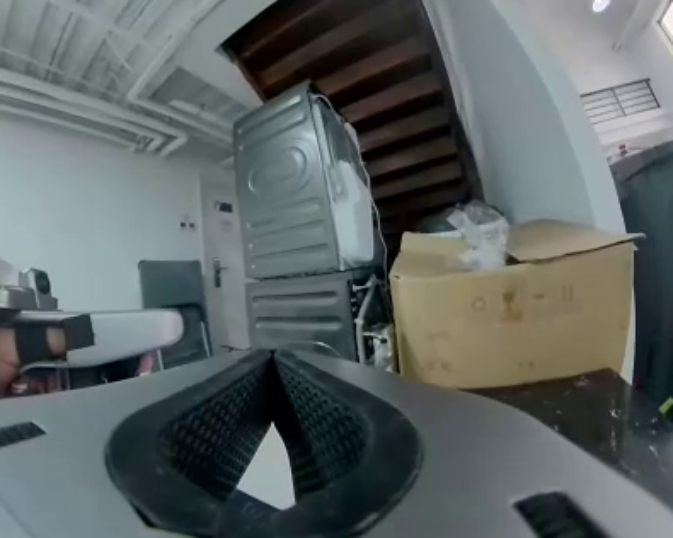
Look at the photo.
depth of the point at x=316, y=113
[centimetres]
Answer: 95.7 cm
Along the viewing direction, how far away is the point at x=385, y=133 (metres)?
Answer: 1.888 m
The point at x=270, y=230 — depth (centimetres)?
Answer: 104.8 cm
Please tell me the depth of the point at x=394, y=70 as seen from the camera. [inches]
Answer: 56.5 in
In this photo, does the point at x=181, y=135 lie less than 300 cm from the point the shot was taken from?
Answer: yes
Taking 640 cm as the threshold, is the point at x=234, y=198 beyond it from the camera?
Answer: no
